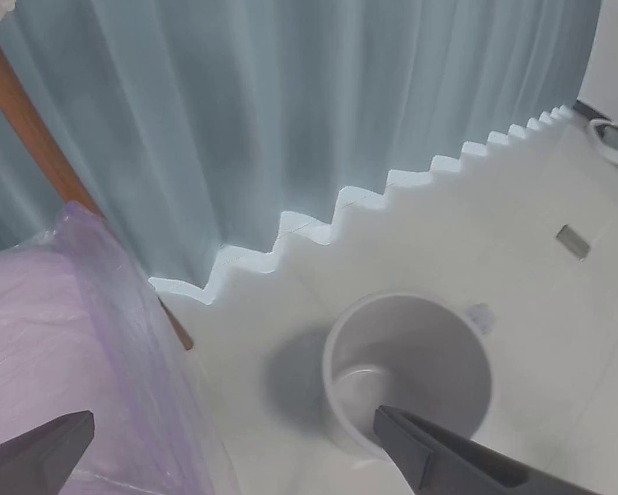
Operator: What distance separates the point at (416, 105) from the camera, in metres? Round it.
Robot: Close to 0.79 m.
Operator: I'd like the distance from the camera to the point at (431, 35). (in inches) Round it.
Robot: Close to 25 in.
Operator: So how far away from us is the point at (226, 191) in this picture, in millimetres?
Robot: About 601 mm.
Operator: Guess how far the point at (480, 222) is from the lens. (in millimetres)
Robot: I'd estimate 882 mm.
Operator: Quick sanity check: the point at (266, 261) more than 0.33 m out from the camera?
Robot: Yep.
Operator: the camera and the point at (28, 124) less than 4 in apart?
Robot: Nope.
